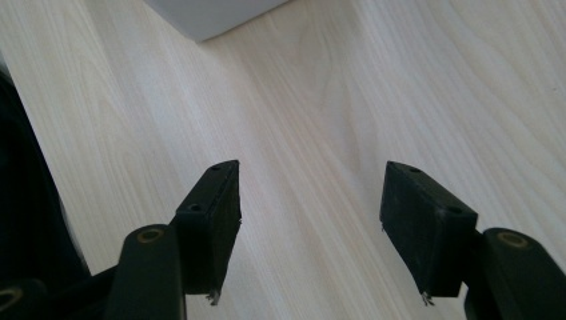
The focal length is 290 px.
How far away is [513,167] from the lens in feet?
0.690

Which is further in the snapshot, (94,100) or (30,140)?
(30,140)

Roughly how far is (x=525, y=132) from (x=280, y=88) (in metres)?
0.183

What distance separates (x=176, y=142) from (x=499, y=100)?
0.250m

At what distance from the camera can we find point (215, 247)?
7.3 cm

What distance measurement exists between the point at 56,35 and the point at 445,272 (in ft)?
1.080

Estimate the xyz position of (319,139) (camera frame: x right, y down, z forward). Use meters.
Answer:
(0.029, -0.016, 0.226)

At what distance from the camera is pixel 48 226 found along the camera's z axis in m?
0.323

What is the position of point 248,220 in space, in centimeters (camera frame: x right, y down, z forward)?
(-2.7, 4.9, 23.1)

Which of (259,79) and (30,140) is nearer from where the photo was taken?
(259,79)

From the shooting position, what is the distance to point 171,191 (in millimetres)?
239

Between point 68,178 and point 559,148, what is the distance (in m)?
0.387

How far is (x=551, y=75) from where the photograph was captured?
20.8 centimetres

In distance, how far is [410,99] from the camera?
0.218 meters

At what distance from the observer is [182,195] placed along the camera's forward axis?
23.8 cm

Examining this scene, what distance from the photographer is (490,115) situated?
21.2cm

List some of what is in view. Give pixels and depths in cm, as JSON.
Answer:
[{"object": "box", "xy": [214, 14], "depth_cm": 19.8}]

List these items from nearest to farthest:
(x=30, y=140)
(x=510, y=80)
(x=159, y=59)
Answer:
1. (x=510, y=80)
2. (x=159, y=59)
3. (x=30, y=140)
